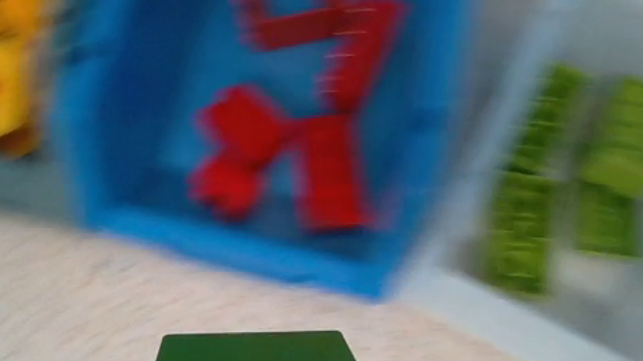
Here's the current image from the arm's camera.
Width across the green brick @ (605, 213), please.
Answer: 3.1 cm
Could you estimate how far the white tray @ (612, 328) is from the camera?
Answer: 28.0 cm
The green brick @ (605, 213) from the white tray @ (612, 328), distance?
Answer: 6.1 cm
